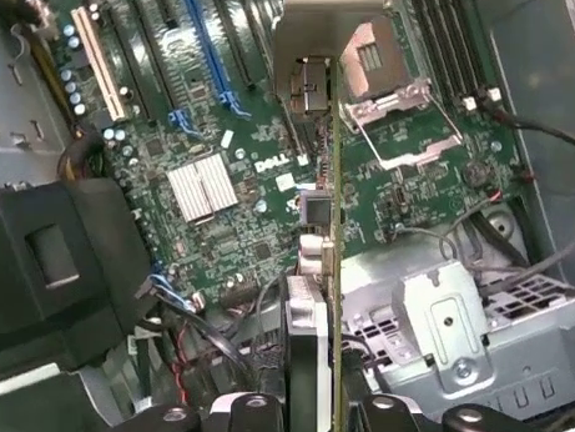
### Looking at this photo, is the spot at pixel [321, 14] farther from the camera than the spot at pixel [359, 235]?
No.

### In this picture, how far from the camera is the motherboard located at [207, 126]?
~15.1 inches.

### Is the distance from the camera to the spot at pixel [59, 242] smaller than the distance from the camera to the spot at pixel [15, 83]?
Yes.

